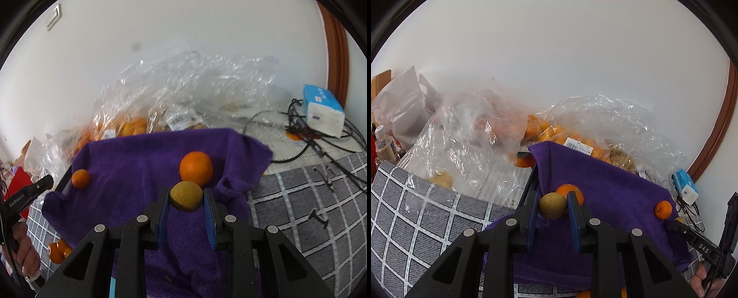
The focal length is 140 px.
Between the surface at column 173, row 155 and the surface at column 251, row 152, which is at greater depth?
the surface at column 173, row 155

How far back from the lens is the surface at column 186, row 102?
9.7 inches

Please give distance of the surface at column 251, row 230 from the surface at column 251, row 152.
5.0 inches

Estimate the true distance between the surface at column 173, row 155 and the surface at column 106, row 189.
5.0 inches

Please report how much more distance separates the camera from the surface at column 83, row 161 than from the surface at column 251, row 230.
7.5 inches

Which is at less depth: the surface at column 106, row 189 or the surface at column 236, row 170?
the surface at column 236, row 170

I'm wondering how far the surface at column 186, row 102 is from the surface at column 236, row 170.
6.5 inches

